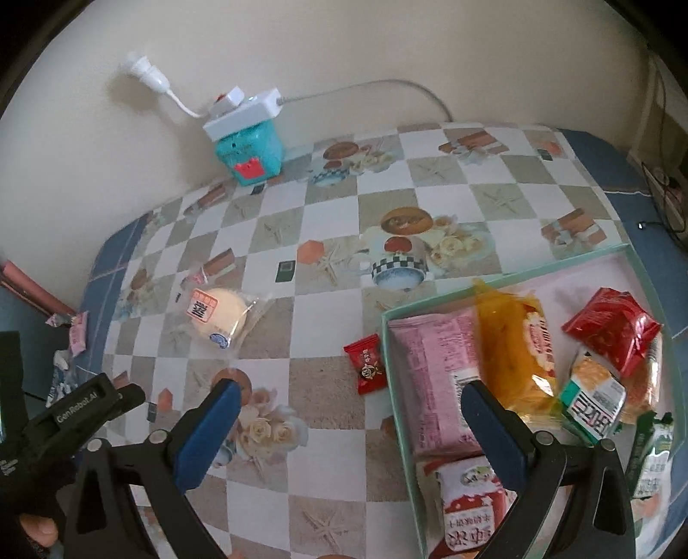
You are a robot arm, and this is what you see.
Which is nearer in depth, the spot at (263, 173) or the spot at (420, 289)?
The spot at (420, 289), it seems.
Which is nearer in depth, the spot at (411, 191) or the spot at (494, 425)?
The spot at (494, 425), it seems.
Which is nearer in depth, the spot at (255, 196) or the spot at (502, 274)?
The spot at (502, 274), it seems.
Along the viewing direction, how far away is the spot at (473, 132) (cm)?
Approximately 29.8 centimeters.
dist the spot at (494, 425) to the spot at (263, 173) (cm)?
Roughly 39.9 centimeters.
